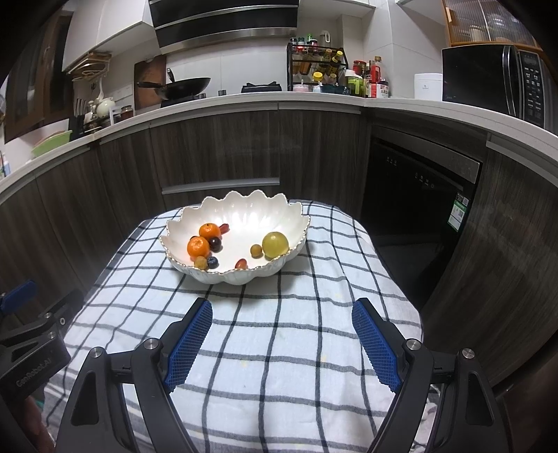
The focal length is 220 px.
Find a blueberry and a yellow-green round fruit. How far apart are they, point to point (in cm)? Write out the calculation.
Blueberry: pixel (212, 261), depth ≈ 36.9 cm
Yellow-green round fruit: pixel (274, 244), depth ≈ 36.8 cm
Gap across the image ≈ 11.6 cm
Depth gap = 36.9 − 36.8 = 0.1 cm
Distance = √(gap across the image² + depth gap²) = √(11.6² + 0.1²) = 11.6 cm
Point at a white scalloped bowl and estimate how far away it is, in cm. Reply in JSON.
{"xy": [256, 214], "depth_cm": 49.5}
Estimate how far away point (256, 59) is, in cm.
100.3
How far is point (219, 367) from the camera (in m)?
0.22
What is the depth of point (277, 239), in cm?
37.0
